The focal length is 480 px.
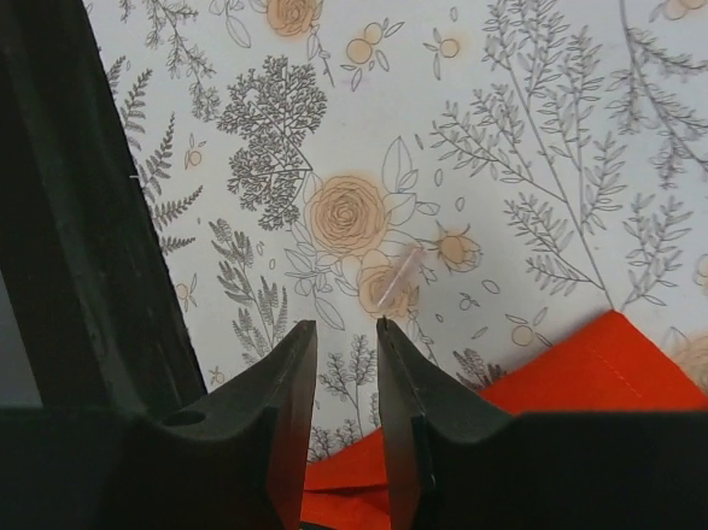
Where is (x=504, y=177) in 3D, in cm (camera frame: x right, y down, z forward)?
(6.6, -3.8, 20.9)

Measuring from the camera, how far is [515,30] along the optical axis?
0.203 metres

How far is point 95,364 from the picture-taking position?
0.929ft

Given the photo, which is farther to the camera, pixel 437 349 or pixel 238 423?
pixel 437 349

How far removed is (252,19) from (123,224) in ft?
0.438

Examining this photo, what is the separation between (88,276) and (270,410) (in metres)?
0.249

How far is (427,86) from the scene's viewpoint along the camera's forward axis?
0.708 ft

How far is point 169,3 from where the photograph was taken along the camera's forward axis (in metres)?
0.252

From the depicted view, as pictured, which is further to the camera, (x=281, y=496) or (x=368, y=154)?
(x=368, y=154)

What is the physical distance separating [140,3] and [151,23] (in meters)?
0.014

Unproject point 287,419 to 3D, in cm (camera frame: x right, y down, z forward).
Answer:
(-1.2, 2.9, 8.7)

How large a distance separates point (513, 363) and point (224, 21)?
221 millimetres

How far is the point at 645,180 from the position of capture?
192mm

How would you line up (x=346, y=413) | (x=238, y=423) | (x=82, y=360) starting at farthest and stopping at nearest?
1. (x=82, y=360)
2. (x=346, y=413)
3. (x=238, y=423)

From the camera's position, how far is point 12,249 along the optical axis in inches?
11.70

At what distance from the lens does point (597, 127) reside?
19.7cm

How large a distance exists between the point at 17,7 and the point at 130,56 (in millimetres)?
91

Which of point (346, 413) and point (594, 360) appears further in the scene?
point (346, 413)

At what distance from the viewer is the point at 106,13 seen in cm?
26.5

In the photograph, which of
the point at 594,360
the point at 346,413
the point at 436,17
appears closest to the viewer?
the point at 594,360

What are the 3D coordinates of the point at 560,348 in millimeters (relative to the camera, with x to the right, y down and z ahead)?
(85, 35, 196)

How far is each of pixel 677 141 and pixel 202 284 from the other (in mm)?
231

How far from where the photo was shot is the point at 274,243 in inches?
9.58
